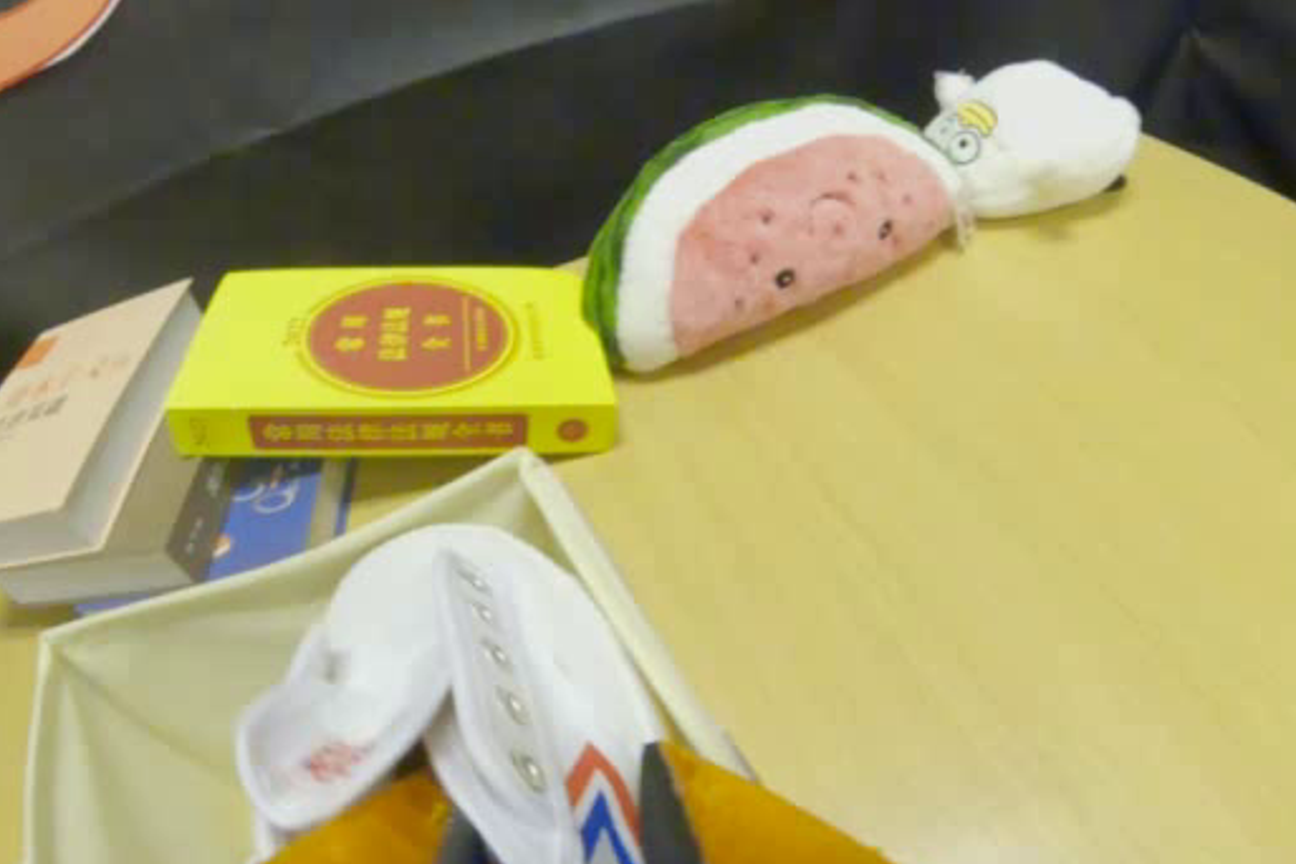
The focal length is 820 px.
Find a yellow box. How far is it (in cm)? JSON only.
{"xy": [357, 360], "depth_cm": 46.6}
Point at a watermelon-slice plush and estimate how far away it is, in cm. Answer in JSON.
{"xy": [794, 195], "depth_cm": 48.2}
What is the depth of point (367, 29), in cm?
61.4
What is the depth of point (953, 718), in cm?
28.4
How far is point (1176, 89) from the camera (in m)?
0.88
